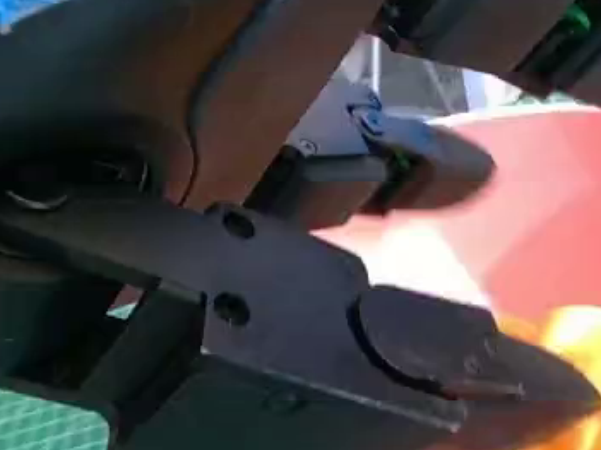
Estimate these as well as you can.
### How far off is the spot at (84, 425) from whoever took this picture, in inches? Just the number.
13.0

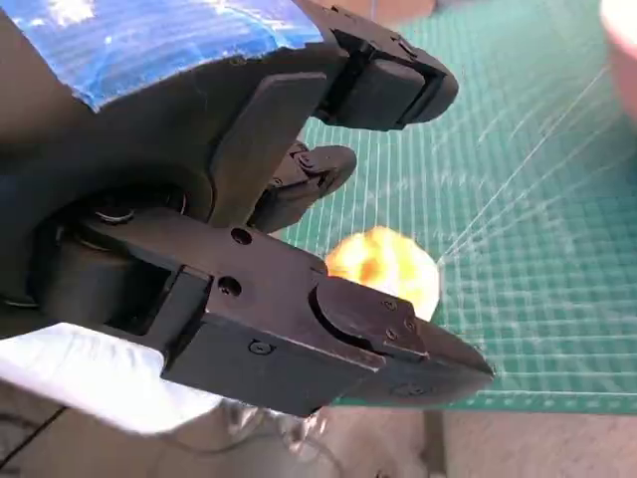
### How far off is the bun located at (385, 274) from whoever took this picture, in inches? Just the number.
8.9

